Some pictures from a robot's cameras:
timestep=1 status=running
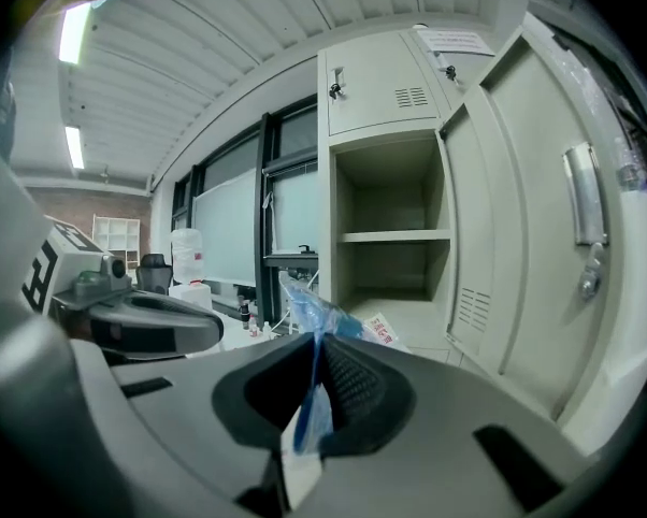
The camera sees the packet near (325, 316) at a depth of 12 cm.
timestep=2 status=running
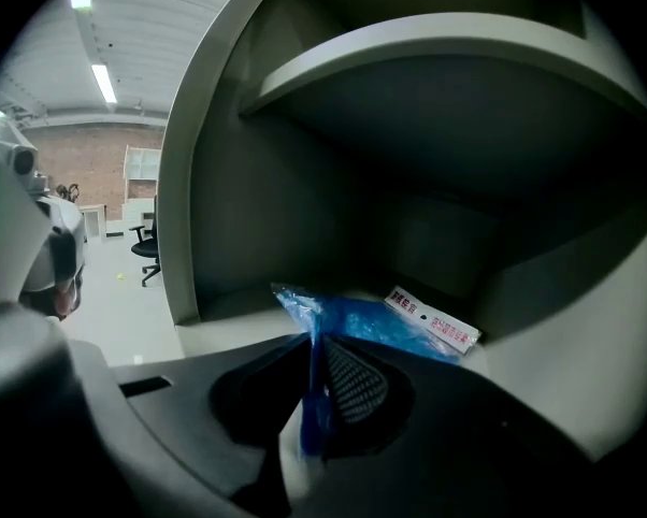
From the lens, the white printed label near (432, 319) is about 17 cm away.
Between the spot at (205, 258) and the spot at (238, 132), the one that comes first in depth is the spot at (238, 132).
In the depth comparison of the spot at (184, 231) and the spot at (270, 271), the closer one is the spot at (184, 231).
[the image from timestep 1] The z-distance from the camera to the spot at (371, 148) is 34 cm.
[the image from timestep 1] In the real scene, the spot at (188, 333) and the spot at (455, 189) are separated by 42 cm, point to point.
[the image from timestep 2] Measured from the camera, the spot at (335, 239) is 31 cm away.
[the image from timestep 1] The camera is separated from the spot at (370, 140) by 31 cm.
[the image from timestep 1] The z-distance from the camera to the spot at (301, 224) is 130 cm.
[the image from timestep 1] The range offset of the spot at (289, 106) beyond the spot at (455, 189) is 102 cm.
